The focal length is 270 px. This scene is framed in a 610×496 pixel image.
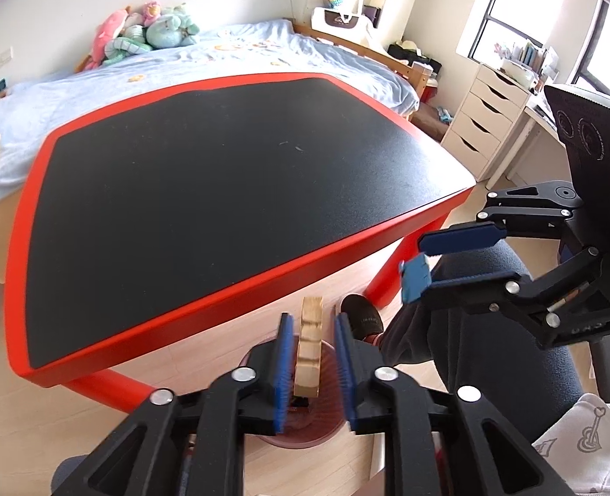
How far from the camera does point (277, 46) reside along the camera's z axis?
106.3 cm

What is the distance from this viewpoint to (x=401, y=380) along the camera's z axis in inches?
2.82

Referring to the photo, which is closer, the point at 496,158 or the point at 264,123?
the point at 264,123

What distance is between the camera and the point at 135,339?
18.0cm

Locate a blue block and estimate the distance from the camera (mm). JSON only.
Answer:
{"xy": [414, 277], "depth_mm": 146}

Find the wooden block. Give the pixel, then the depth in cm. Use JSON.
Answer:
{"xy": [308, 350], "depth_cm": 12.0}

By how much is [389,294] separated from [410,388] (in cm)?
68.1

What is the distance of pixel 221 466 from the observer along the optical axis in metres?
0.042

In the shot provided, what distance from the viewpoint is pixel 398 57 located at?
1.636 m

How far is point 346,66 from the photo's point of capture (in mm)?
953

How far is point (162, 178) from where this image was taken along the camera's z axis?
286 millimetres

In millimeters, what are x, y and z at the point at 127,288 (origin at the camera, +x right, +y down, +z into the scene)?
(-156, 34, 198)

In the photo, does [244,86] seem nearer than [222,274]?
No

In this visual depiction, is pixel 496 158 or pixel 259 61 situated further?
pixel 496 158

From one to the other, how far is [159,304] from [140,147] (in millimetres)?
255

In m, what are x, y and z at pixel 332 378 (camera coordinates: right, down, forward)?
(0.054, 0.257, 0.486)

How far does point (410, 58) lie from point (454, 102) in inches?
19.87

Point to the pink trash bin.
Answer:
[304,429]

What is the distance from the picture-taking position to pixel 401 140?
17.35 inches
